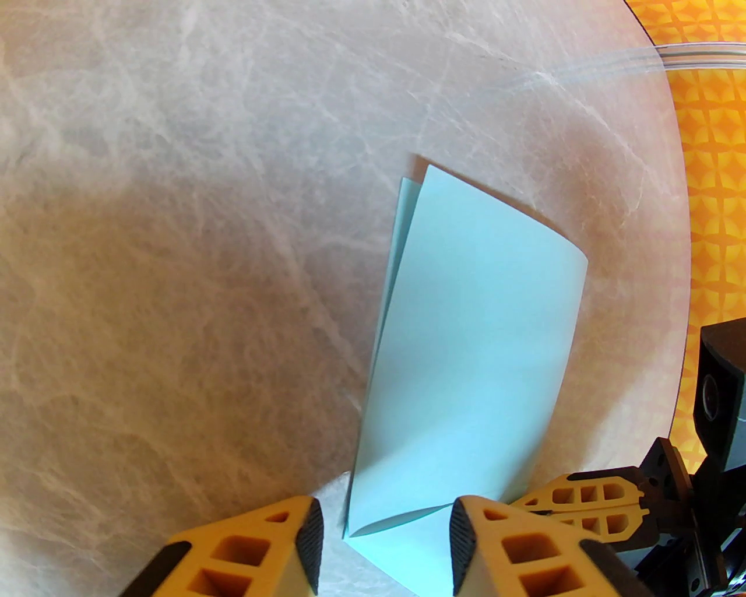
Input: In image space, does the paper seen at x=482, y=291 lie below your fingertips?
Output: No.
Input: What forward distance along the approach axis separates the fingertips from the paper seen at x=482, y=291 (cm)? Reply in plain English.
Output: I'd say 4.8 centimeters.
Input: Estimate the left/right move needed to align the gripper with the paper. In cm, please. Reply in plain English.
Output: It's 4.2 centimeters to the right.
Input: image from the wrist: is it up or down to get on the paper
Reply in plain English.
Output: It has to go up to point at the paper.
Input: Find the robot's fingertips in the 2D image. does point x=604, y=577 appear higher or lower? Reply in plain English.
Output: Point x=604, y=577 is lower in the 2D image.
